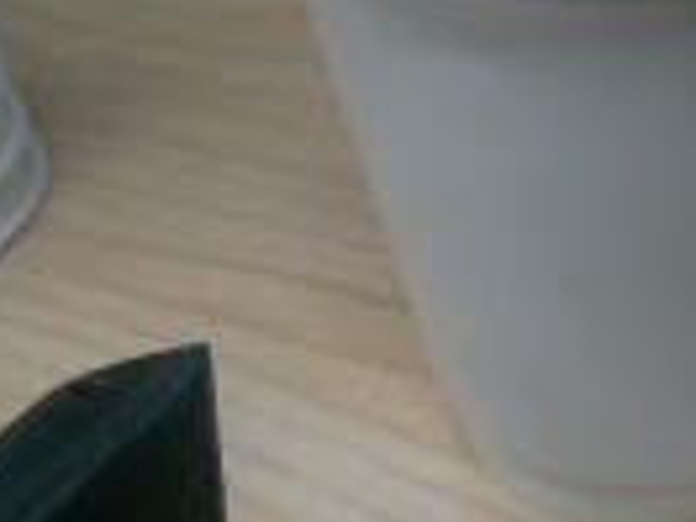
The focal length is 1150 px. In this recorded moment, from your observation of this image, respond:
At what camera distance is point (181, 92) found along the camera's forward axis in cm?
29.5

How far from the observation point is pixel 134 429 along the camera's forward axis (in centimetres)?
8.3

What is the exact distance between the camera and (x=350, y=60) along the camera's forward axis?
12.8 cm

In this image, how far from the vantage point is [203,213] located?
25.0cm

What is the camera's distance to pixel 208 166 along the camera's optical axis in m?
0.265

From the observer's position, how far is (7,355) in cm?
22.4

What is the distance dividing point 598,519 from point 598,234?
2.28 inches

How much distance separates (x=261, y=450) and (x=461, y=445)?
0.108ft

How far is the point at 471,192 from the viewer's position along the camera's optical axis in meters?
0.128

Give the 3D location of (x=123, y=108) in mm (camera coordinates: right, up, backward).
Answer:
(-51, 36, -293)

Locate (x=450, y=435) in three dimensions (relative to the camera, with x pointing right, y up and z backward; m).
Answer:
(0.017, -0.028, -0.187)

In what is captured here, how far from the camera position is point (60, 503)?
0.074 metres

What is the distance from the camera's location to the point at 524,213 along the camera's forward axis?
0.125m

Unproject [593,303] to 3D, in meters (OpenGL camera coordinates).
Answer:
(0.029, -0.005, -0.132)
